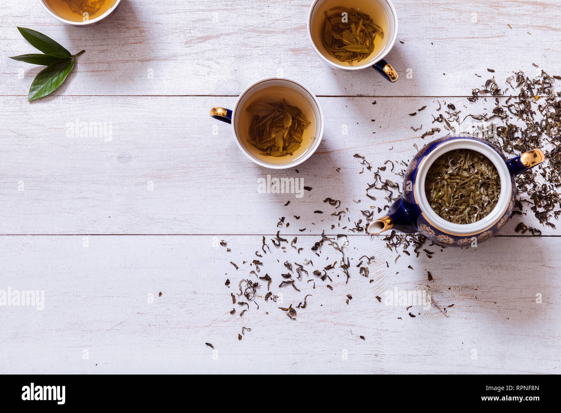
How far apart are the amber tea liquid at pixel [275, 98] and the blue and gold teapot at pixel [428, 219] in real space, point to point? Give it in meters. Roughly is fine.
About 0.19 m apart.
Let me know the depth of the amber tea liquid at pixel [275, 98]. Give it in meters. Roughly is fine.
The camera is 0.53 m from the amber tea liquid at pixel [275, 98].
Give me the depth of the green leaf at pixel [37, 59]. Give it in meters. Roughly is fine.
That's 0.55 m.
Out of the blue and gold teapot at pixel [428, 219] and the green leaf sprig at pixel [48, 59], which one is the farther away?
I think the green leaf sprig.
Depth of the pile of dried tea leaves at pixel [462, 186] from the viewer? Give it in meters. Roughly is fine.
0.49 m or so.
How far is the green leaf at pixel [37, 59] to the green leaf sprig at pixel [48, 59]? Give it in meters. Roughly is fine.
0.01 m
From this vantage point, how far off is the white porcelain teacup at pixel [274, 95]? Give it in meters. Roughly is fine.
It's roughly 0.53 m from the lens.
